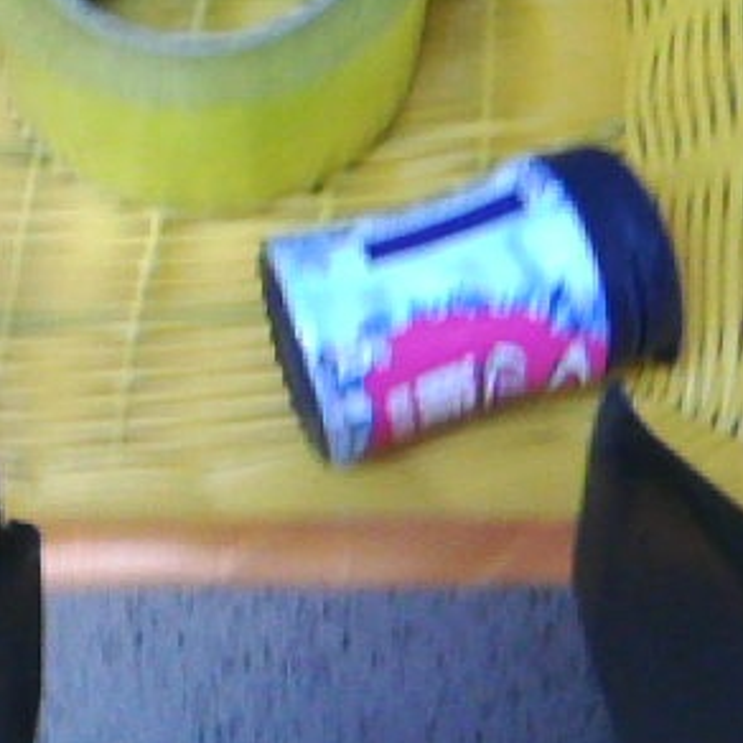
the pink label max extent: 1.6 inches
